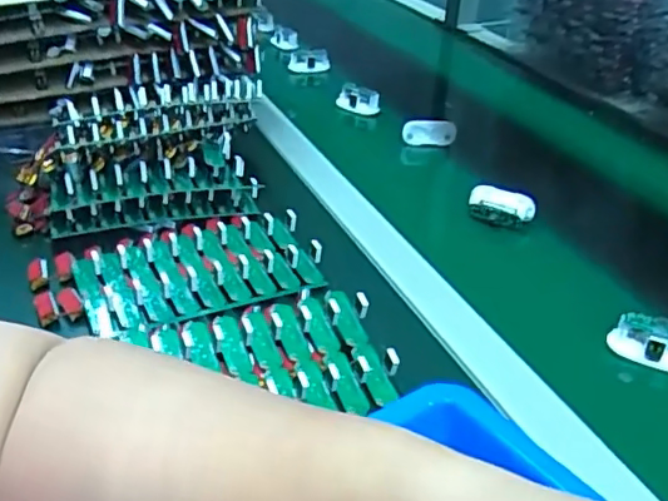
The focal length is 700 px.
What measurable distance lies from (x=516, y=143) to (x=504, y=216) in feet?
0.920

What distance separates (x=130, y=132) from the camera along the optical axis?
2.009 feet

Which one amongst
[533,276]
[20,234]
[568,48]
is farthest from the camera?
[568,48]

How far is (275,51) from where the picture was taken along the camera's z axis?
1.133 meters

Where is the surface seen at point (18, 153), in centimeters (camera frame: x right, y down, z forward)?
(-33.9, -10.4, 73.1)

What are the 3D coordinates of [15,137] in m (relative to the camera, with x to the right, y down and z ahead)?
(-0.334, -0.119, 0.715)

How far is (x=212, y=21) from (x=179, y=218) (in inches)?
9.35

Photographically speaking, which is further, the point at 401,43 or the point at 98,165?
the point at 401,43

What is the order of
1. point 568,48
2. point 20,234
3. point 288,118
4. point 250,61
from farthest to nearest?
1. point 568,48
2. point 288,118
3. point 250,61
4. point 20,234

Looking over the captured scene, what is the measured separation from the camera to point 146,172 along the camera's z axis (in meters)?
0.620

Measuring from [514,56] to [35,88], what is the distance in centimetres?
74.6

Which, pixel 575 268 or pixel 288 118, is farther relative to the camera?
pixel 288 118

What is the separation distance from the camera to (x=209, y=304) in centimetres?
53.0

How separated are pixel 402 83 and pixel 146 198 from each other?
61.0 cm

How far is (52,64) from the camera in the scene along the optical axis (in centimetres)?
69.7

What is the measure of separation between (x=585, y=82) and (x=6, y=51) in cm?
72.4

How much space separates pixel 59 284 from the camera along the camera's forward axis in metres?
0.552

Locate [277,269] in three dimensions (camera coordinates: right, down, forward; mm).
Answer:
(-47, 16, 570)

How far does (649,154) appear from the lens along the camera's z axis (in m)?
0.829

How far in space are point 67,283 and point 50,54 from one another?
0.893 ft

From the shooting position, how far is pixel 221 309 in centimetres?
52.8

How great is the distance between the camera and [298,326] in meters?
0.493

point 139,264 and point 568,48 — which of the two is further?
point 568,48
